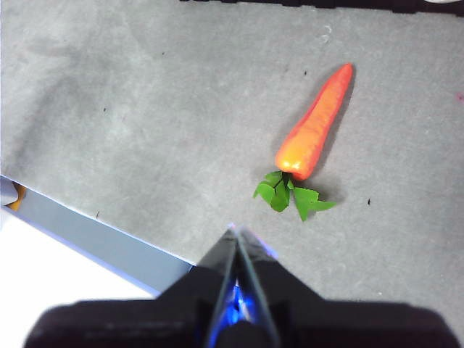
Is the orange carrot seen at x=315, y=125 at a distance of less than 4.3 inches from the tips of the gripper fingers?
Nope.
